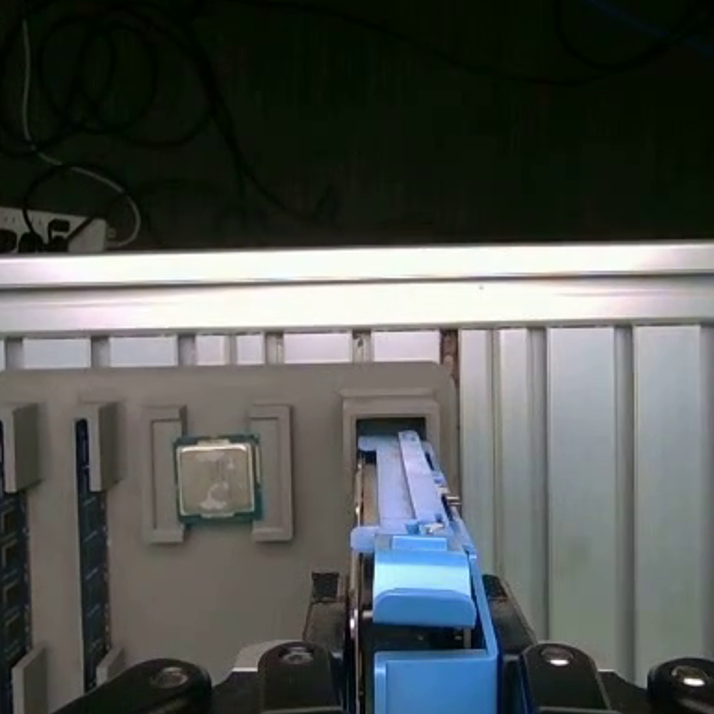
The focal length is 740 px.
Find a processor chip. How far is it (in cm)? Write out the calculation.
Pixel: (217, 481)
Edges: (177, 480), (259, 478)
Apparent size = √((259 - 177)² + (480 - 478)²) = 82 px
Real size ≈ 3.5 cm
Distance from the camera = focal length · real size / apparent size = 740 · 3.5 / 82 = 31.6 cm
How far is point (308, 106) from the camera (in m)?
1.148
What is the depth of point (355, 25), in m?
1.144
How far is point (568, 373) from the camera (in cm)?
33.3
